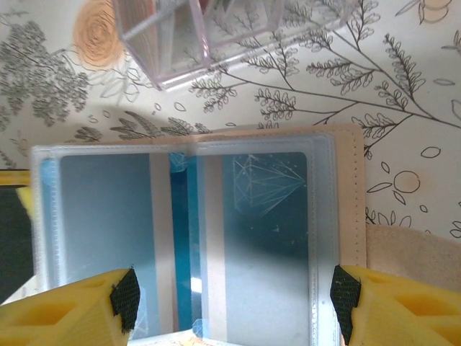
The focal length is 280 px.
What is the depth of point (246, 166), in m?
0.122
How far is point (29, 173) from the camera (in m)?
0.147
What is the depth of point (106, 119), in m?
0.159
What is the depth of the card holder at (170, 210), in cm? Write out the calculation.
Actual size ≈ 13.1 cm
Edges: (35, 247), (340, 237)
Apparent size = √((340 - 35)² + (247 - 237)²) = 305 px
Distance = focal length · actual size / apparent size = 280 · 13.1 / 305 = 12.0 cm
